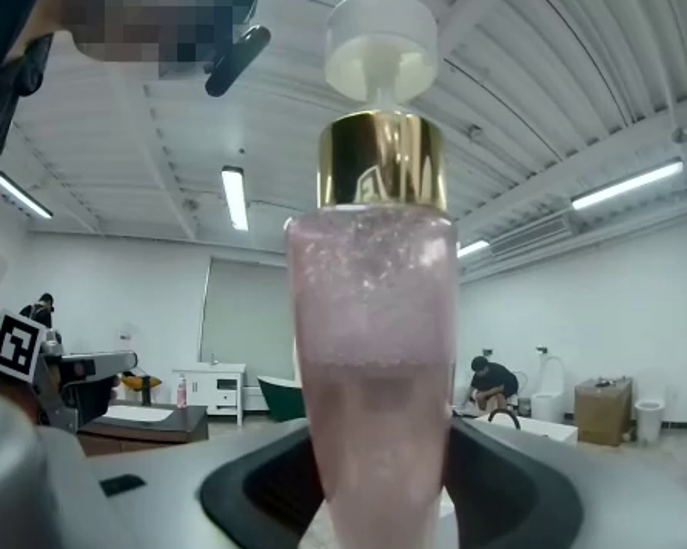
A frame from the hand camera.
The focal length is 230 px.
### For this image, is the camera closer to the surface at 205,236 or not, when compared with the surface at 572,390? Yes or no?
No

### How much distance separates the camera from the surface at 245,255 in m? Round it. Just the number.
4.1

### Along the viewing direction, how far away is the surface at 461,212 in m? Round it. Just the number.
2.8

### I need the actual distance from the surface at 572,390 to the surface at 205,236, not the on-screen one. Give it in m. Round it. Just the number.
6.1

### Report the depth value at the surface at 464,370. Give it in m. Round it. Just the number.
4.0

